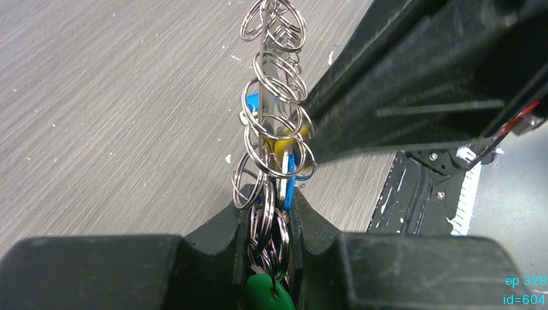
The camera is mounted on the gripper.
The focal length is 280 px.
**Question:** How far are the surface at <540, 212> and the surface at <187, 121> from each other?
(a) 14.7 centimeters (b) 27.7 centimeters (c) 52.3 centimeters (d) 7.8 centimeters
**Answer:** c

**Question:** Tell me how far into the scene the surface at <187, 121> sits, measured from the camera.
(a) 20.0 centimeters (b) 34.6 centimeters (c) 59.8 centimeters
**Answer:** b

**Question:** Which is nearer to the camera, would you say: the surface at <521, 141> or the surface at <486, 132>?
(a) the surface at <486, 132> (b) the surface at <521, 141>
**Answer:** a

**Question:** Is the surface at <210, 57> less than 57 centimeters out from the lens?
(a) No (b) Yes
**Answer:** b

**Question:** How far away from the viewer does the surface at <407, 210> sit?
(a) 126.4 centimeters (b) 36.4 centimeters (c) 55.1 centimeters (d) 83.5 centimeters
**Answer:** b

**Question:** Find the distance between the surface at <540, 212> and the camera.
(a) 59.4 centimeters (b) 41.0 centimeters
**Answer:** b

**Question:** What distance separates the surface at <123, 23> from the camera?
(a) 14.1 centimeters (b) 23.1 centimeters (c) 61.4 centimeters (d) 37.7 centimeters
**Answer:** d

